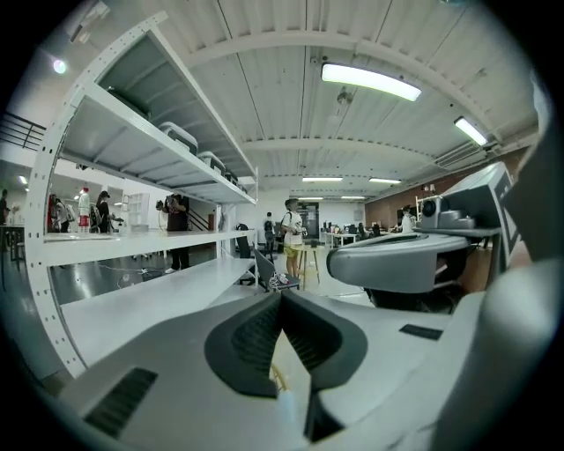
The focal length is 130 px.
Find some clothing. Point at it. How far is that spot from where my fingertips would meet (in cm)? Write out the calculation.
Where the fingertips would meet: pixel (289, 283), depth ≈ 11.0 cm
Clothing: pixel (293, 219), depth ≈ 249.9 cm
Ahead = object depth − fingertip depth = 249.9 − 11.0 = 238.9 cm
Right of the fingertips ≈ 22.5 cm
Down from the fingertips ≈ -10.0 cm
Straight-line distance = √(ahead² + right² + down²) = √(238.9² + 22.5² + (-10.0)²) = 240.2 cm
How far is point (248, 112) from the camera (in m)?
1.75
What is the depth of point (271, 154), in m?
3.15
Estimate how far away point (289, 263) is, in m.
2.52
